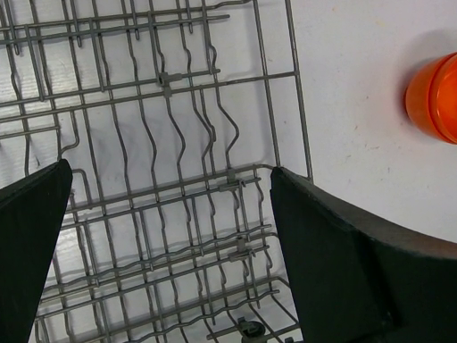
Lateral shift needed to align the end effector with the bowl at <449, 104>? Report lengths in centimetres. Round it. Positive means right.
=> 32
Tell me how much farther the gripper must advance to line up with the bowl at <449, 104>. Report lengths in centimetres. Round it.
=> 21
